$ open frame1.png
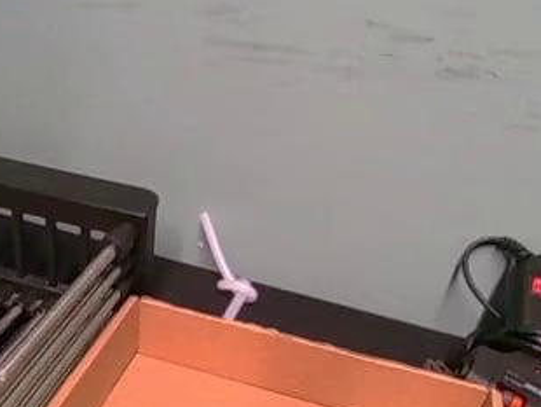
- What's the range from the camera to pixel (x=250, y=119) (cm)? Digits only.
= 45.0
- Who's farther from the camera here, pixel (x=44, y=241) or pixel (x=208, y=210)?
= pixel (x=208, y=210)
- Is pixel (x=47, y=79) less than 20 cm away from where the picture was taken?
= No
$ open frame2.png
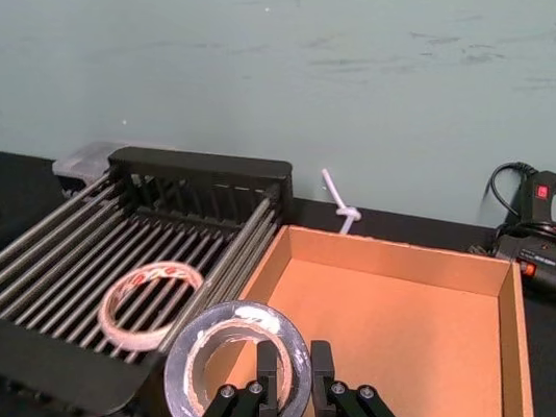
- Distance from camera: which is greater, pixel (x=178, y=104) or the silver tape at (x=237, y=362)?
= pixel (x=178, y=104)
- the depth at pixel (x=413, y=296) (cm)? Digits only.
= 35.9
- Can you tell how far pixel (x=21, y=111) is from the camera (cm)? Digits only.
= 66.3
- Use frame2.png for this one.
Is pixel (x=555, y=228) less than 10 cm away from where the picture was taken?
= No
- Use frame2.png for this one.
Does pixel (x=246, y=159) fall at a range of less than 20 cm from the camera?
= No
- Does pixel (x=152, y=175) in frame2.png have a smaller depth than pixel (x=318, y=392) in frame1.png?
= No
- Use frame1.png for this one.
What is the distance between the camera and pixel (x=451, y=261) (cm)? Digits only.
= 45.7
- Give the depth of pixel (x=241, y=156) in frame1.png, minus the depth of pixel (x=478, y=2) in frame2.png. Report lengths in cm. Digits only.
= 11.9
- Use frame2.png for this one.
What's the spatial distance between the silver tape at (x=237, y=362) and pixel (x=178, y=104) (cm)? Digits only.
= 33.4
